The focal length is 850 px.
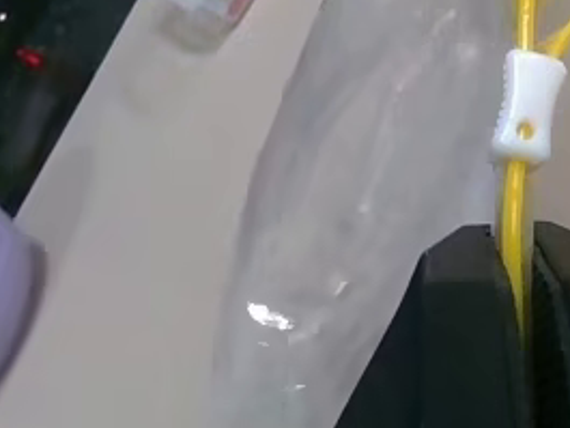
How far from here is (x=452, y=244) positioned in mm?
89

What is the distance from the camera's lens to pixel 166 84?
47.2cm

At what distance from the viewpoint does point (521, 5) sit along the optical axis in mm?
105

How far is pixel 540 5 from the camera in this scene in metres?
0.107

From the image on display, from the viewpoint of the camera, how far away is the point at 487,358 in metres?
0.068

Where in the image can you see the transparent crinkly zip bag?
(403, 168)

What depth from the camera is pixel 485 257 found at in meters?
0.083

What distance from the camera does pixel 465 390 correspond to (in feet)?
0.217
